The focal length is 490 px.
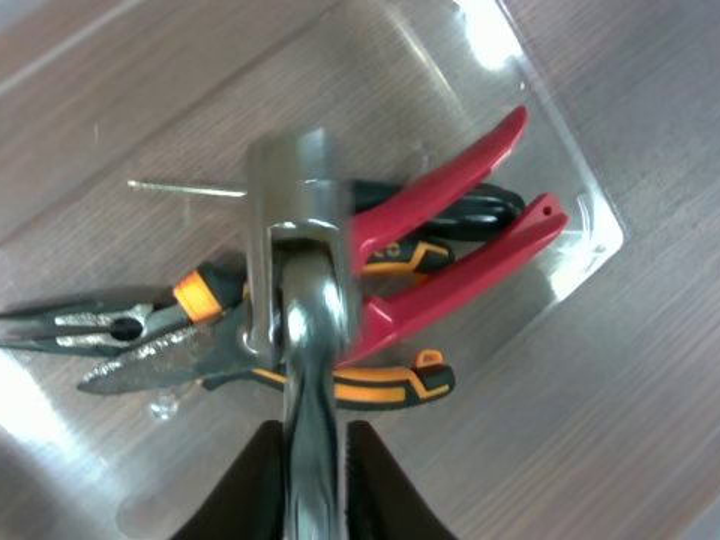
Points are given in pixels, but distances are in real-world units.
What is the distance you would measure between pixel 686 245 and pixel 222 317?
0.225 meters

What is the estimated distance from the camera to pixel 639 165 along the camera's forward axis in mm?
235

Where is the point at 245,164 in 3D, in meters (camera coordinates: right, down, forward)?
(-0.043, -0.039, 0.179)

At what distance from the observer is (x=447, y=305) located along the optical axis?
16.9cm

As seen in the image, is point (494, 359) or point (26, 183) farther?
point (494, 359)

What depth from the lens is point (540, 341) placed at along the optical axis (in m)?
0.227

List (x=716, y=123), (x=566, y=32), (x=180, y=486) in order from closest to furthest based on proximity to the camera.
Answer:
(x=180, y=486)
(x=566, y=32)
(x=716, y=123)

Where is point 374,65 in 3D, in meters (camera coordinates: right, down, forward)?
(0.005, -0.080, 0.191)

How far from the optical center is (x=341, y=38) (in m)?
0.186

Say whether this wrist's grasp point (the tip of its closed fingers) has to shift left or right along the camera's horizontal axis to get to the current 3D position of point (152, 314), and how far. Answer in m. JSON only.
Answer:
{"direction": "left", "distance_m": 0.064}

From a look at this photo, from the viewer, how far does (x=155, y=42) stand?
0.544 ft

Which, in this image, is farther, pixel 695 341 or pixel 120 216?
pixel 695 341

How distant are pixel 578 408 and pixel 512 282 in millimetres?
72

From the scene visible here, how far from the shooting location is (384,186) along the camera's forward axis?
0.179 m

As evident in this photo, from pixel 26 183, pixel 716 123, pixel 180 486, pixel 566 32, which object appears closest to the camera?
pixel 26 183

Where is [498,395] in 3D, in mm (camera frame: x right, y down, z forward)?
(62, 56, 223)

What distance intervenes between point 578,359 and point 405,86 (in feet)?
0.483

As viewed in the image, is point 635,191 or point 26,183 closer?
point 26,183

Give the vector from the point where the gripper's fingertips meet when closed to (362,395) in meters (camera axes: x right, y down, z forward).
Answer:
(0.009, 0.010, 0.077)

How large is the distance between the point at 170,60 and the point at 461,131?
0.382 ft

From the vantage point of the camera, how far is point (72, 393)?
167 mm

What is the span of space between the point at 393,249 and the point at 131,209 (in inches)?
3.71

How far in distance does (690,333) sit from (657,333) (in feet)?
0.068

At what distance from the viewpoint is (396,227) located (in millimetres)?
160

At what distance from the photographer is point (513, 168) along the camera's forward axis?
0.215 meters

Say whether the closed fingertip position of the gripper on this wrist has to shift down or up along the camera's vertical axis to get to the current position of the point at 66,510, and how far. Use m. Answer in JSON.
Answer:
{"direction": "down", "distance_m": 0.055}

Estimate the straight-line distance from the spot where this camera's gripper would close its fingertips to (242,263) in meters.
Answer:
0.102
